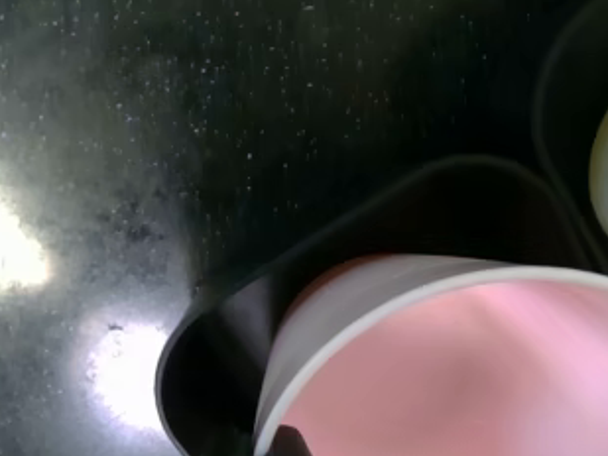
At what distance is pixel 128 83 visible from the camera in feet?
0.507

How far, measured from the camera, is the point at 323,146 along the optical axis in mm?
168

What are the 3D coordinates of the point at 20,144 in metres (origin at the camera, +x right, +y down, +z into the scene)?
(-0.070, -0.021, 0.151)

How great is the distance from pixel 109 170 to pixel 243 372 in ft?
0.214

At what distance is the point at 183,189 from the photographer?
162mm

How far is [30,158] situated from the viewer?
0.152 meters

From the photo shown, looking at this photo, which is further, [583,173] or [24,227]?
[583,173]

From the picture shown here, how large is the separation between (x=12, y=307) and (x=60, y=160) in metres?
0.041

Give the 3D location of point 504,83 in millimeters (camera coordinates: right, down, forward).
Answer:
(51, -37, 176)

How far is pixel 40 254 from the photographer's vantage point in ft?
0.515

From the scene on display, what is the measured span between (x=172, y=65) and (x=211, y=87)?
0.011m

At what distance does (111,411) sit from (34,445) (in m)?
0.024

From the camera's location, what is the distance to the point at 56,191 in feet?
0.509

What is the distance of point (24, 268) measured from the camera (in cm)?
15.7

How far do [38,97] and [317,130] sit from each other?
0.070 meters

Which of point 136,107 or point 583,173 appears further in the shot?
point 583,173

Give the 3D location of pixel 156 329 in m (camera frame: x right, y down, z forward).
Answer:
(-0.040, 0.027, 0.168)

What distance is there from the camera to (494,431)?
0.518 ft

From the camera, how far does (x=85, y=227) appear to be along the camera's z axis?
0.520ft

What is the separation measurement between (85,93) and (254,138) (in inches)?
1.70
